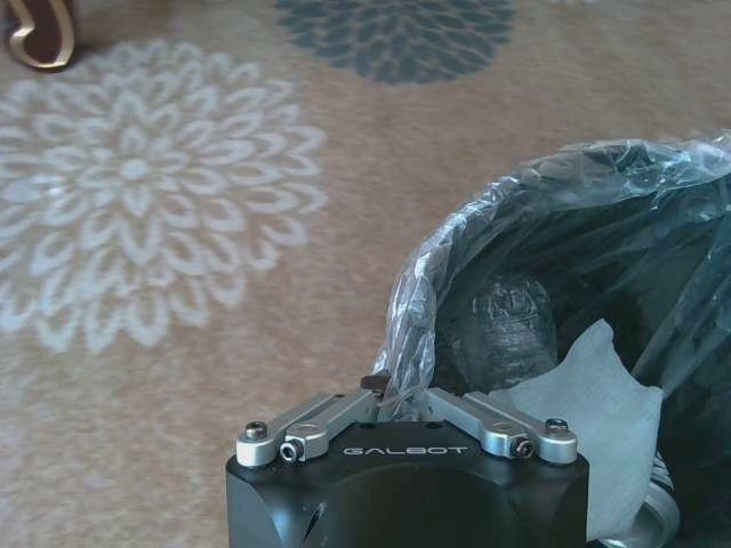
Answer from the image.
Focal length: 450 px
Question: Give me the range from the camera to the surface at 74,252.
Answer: approx. 0.473 meters

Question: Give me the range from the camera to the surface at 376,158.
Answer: approx. 0.559 meters

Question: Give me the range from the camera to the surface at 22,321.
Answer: approx. 0.436 meters

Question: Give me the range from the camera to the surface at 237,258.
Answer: approx. 0.484 meters

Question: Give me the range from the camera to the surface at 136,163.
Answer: approx. 0.528 meters

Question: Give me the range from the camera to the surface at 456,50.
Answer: approx. 0.659 meters

